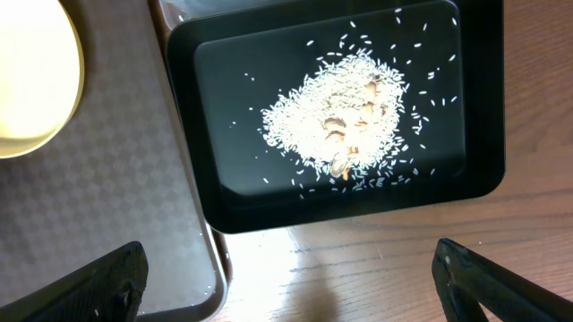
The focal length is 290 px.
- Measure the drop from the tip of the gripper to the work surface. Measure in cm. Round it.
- The fingertips are 20 centimeters off the work surface.
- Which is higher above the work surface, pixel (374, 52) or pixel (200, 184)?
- Of pixel (374, 52) and pixel (200, 184), pixel (200, 184) is higher.
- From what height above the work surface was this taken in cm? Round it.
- The camera is 29 centimeters above the work surface.
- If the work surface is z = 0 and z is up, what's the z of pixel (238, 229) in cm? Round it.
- Relative to the work surface, the height of pixel (238, 229) is 3 centimeters.
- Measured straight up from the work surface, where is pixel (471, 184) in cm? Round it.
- Pixel (471, 184) is 2 centimeters above the work surface.
